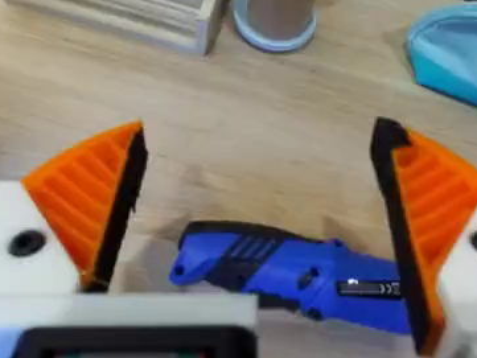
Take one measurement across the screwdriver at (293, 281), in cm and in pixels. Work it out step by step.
Actual span ≈ 4.8 cm
Edges: (288, 309), (303, 236)
Span in the image = √((303 − 288)² + (309 − 236)²) = 75 px
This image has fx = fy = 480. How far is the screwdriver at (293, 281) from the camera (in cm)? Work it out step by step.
Depth = focal length × actual span ÷ span in the image = 480 × 4.8 ÷ 75 = 30.7 cm
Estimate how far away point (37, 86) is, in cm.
39.1
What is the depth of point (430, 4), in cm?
49.8
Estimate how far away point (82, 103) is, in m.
0.389
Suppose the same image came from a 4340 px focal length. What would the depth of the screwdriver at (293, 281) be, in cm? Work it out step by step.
Depth = focal length × actual span ÷ span in the image = 4340 × 4.8 ÷ 75 = 277.8 cm
